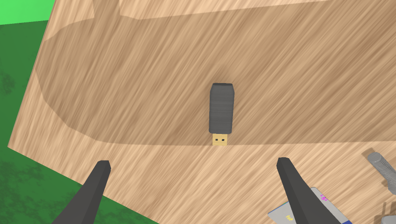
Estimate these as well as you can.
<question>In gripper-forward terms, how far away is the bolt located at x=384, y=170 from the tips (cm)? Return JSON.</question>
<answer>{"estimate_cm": 6.0}</answer>
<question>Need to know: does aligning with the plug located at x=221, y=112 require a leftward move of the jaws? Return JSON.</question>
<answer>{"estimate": false}</answer>
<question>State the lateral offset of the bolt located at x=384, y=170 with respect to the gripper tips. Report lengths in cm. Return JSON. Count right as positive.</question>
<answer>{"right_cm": 15.1}</answer>
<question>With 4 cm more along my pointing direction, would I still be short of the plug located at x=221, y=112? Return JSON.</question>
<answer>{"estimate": true}</answer>
